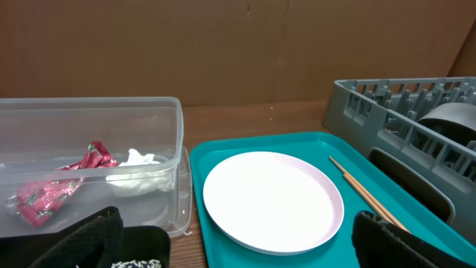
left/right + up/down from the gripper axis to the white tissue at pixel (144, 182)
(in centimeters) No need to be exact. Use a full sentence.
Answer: The sideways and vertical offset from the gripper's axis to the white tissue at pixel (144, 182) is 9 centimeters to the left and 8 centimeters down.
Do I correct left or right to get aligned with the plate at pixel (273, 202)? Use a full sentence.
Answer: In the photo, the plate at pixel (273, 202) is found to the right of the gripper.
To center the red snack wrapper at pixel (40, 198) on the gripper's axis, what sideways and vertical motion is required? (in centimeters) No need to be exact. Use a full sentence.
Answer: To center the red snack wrapper at pixel (40, 198) on the tool axis, the gripper moves 20 centimeters to the left and 9 centimeters down.
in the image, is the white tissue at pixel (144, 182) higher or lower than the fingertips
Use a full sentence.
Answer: The white tissue at pixel (144, 182) is higher in the image.
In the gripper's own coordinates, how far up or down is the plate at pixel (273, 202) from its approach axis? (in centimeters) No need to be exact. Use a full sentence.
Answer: The gripper's vertical error to the plate at pixel (273, 202), expressed in its own frame, is 16 centimeters down.
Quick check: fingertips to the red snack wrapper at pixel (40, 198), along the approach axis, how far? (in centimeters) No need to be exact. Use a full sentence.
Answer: Moving straight along its axis, the tool tip reaches the level of the red snack wrapper at pixel (40, 198) after 11 centimeters.
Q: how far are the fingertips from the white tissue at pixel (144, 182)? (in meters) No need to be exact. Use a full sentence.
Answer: From the fingertips, the distance to the white tissue at pixel (144, 182) comes to 0.17 meters.
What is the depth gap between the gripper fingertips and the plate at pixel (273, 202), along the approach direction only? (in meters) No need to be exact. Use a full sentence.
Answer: For the fingertips to be even with the plate at pixel (273, 202), the arm must advance 0.19 meters.
